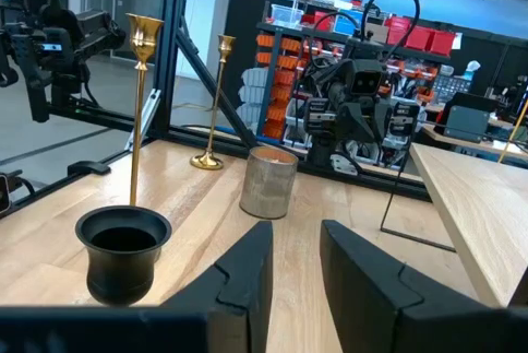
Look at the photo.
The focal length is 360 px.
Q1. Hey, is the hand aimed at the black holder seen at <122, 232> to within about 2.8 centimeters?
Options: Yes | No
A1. No

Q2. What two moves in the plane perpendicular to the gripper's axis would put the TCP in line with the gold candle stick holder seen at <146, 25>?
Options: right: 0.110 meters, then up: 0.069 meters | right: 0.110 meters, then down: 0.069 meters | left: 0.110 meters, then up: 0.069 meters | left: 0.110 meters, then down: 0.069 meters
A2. left: 0.110 meters, then up: 0.069 meters

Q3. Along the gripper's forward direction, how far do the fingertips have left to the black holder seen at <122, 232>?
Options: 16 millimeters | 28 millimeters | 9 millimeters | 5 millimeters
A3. 28 millimeters

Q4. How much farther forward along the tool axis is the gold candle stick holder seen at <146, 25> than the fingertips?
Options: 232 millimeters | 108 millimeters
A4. 232 millimeters

